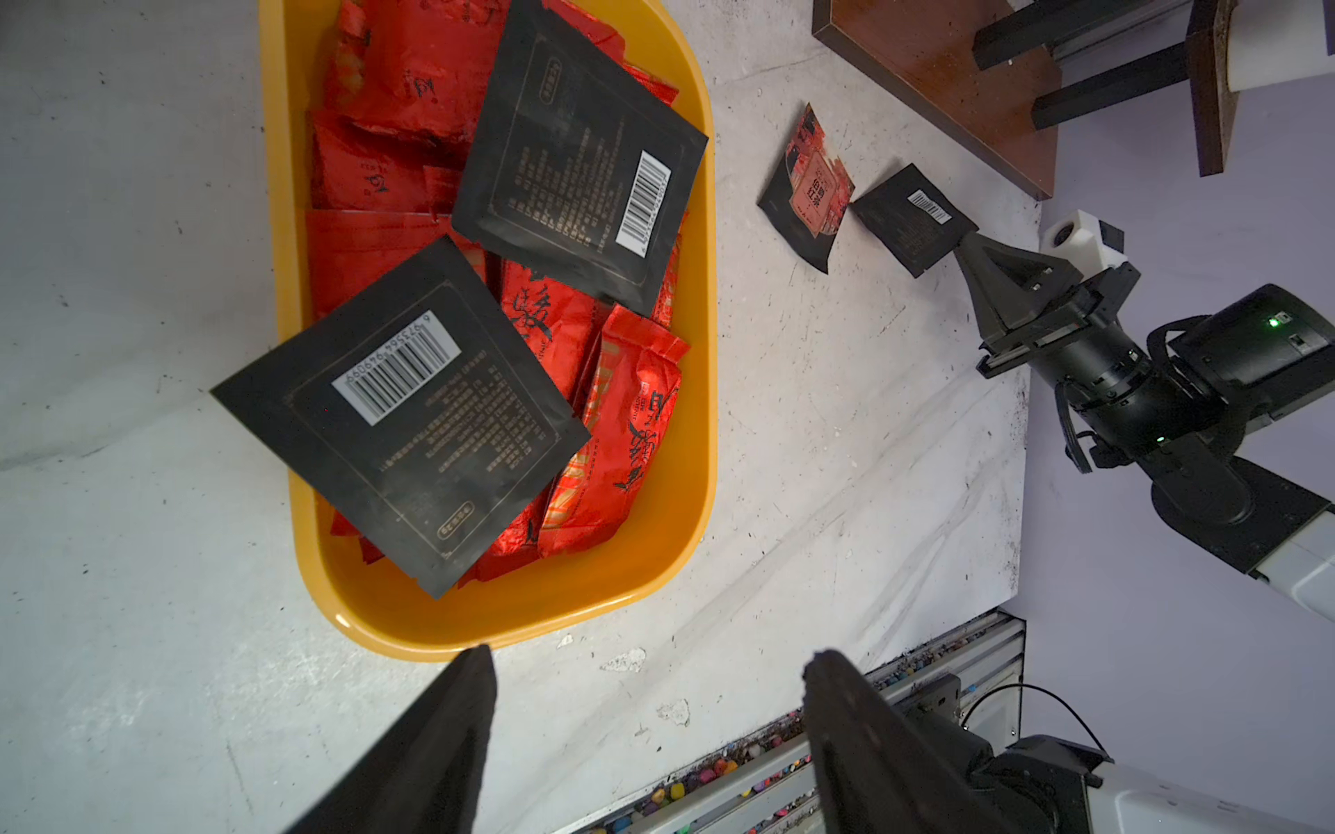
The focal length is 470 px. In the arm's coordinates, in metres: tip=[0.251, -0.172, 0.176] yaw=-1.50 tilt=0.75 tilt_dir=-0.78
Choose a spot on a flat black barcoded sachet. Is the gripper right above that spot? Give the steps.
Flat black barcoded sachet: pixel (405, 411)
Where the gripper would land: (466, 523)
Offset right in the picture: about -0.034 m
Offset up in the picture: about 0.052 m
Picture right, in the arm's axes = (cos(yaw), sin(yaw)) = (cos(-1.50), sin(-1.50)) = (0.071, -0.997)
Picture up, in the arm's axes = (-sin(yaw), cos(yaw)) = (0.997, 0.071)
Move = offset right * picture right + offset up * picture up = -0.034 * (0.071, -0.997) + 0.052 * (0.997, 0.071) = (0.049, 0.038) m
Goal = tip + move = (0.251, -0.172) + (0.049, 0.038) = (0.300, -0.134) m
Distance to move = sqrt(0.049^2 + 0.038^2) = 0.062 m
Lined up (within 0.02 m)? 0.062 >= 0.02, so no
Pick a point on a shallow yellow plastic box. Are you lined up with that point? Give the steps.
Shallow yellow plastic box: pixel (505, 615)
Where the gripper would land: (466, 523)
Offset right in the picture: about 0.002 m
Offset up in the picture: about -0.024 m
Picture right, in the arm's axes = (cos(yaw), sin(yaw)) = (cos(-1.50), sin(-1.50)) = (0.071, -0.997)
Picture up, in the arm's axes = (-sin(yaw), cos(yaw)) = (0.997, 0.071)
Move = offset right * picture right + offset up * picture up = 0.002 * (0.071, -0.997) + (-0.024) * (0.997, 0.071) = (-0.024, -0.004) m
Goal = tip + move = (0.251, -0.172) + (-0.024, -0.004) = (0.227, -0.176) m
Distance to move = sqrt((-0.024)^2 + (-0.004)^2) = 0.024 m
Lined up (within 0.02 m)? 0.024 >= 0.02, so no
